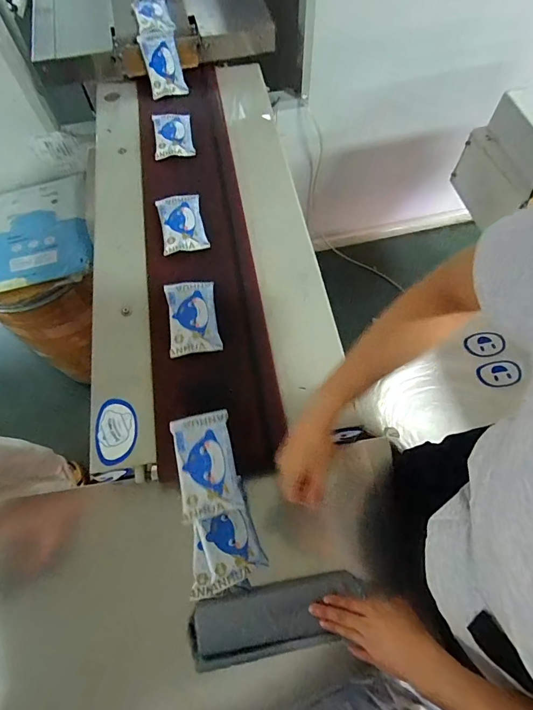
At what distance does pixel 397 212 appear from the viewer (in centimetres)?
176.2

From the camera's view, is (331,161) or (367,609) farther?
(331,161)

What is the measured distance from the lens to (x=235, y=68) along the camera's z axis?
39.40 inches

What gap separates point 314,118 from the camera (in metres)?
1.210

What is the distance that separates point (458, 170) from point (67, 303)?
117.7 centimetres

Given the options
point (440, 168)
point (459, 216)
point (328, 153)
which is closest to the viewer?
point (328, 153)

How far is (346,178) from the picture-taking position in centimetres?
150.6

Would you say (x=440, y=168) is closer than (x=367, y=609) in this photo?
No

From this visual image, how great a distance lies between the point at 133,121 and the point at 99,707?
46.06 inches

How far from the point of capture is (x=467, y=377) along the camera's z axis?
88.8cm

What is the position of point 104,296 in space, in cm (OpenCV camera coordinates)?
(-29.4, -10.7, 69.3)

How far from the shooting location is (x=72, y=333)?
4.012 feet

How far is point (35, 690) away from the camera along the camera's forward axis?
622 mm

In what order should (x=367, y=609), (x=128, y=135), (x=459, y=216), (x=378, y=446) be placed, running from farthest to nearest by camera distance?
(x=459, y=216) → (x=128, y=135) → (x=378, y=446) → (x=367, y=609)

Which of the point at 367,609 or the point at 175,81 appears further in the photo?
the point at 175,81

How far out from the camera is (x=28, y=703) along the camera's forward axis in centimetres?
60.9

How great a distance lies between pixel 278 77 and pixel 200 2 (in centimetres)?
26.6

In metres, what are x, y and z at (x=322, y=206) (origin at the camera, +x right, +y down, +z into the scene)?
(0.233, -0.615, 1.578)

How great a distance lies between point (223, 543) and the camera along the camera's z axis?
55.8 cm

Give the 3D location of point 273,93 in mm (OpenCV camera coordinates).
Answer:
(21, -760, 1110)

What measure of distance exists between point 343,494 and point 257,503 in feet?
1.366

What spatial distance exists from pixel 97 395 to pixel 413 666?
543 millimetres

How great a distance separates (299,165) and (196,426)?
3.796ft
